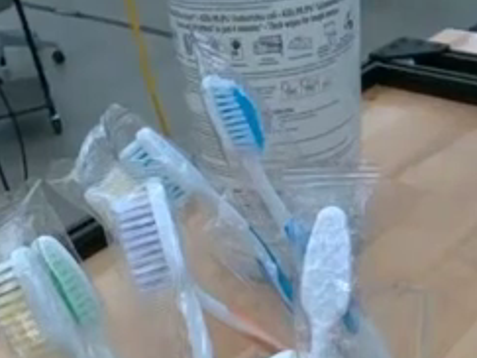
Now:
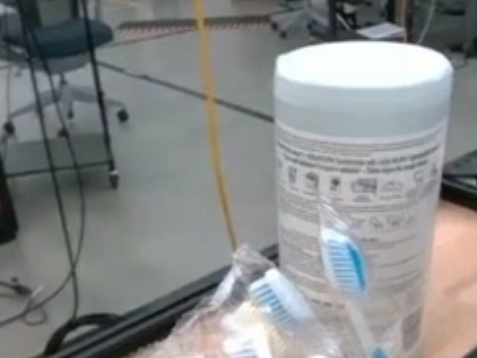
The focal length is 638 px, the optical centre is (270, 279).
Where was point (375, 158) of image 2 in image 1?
[276, 9]
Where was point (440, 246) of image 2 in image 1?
[378, 129]
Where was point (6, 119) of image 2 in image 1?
out of view
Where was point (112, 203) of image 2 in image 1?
[57, 149]
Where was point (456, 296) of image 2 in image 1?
[399, 178]
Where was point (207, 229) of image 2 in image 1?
hidden
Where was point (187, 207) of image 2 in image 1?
hidden
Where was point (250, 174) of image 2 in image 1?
hidden
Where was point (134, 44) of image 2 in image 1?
out of view
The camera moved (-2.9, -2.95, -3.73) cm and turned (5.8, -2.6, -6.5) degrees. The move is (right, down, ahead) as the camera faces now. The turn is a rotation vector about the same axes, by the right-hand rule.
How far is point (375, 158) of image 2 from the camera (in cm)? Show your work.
Same point in image 1: (276, 9)
Lens distortion: small
Without the rotation = (276, 9) rotated by (-5.8, 2.6, 6.5) degrees = (330, 85)
Parallax in y = 85 - 158 = -73 px
Pixels from centre = 85 - 279 = -194 px
Depth = (focal length × move down - pixels from centre × move ahead) / parallax = (638 × (-2.95) - (-194) × (-3.73)) / (-73) = (-1882.1 - 723.62) / (-73) = -2605.72 / (-73) = 35.7 cm
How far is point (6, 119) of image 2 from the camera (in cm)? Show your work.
Same point in image 1: out of view, so can't triangulate
Depth ≈ 331.6 cm
